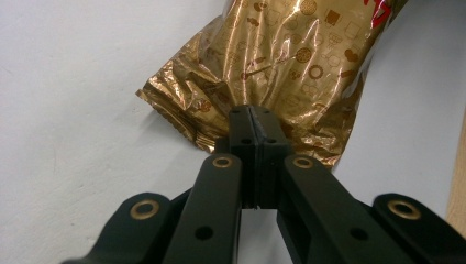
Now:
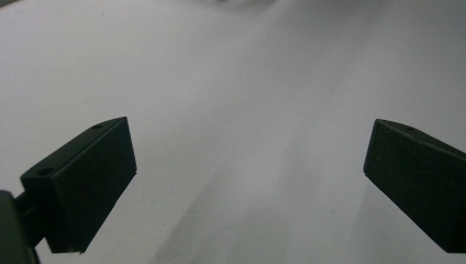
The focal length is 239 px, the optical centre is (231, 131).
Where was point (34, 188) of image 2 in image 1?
on the gripper
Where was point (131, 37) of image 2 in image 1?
out of view
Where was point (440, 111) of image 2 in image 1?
[412, 57]
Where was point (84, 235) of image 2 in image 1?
on the gripper
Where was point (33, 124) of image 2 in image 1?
out of view
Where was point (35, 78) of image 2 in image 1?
out of view
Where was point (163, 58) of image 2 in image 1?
out of view
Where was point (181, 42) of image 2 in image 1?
out of view
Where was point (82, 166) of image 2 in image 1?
on the gripper
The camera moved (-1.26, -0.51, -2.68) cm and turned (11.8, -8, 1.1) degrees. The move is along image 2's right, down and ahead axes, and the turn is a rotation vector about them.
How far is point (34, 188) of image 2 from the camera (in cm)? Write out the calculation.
Match in image 1: it moves with the camera, so can't triangulate
Depth by eye ≈ 5.7 cm
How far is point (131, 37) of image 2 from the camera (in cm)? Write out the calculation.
Match in image 1: out of view, so can't triangulate
Depth by eye ≈ 24.0 cm
